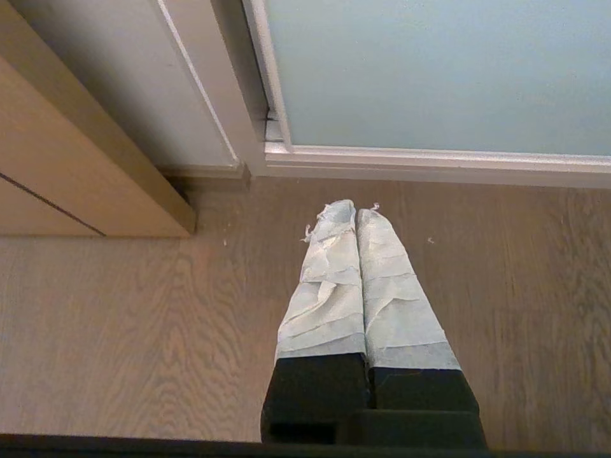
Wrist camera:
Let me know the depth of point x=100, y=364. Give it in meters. Point x=100, y=364 appears at a camera distance of 0.689 meters.
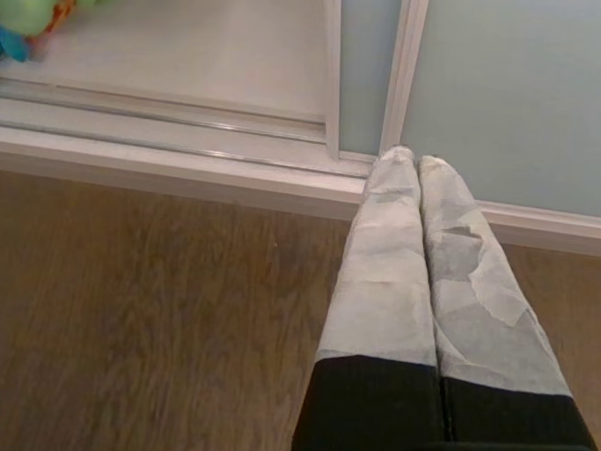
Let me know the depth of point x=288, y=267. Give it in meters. Point x=288, y=267 appears at a camera distance of 0.767 meters.
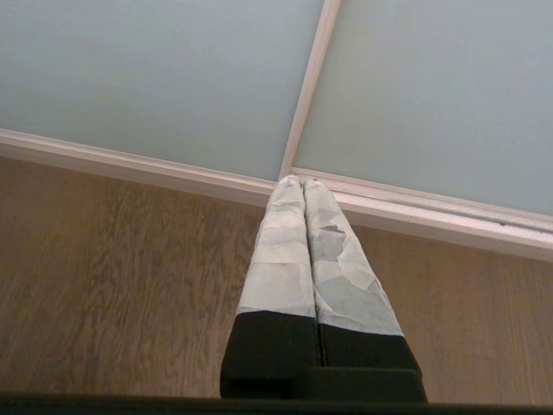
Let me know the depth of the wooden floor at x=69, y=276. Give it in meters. The wooden floor at x=69, y=276 appears at a camera distance of 0.689 meters.
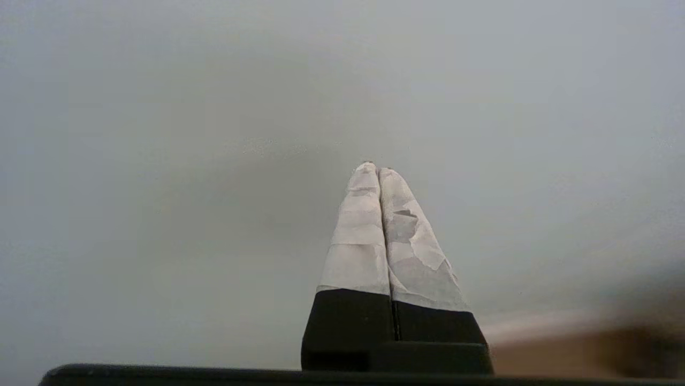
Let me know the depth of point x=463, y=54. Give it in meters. Point x=463, y=54 appears at a camera distance of 0.261 meters.
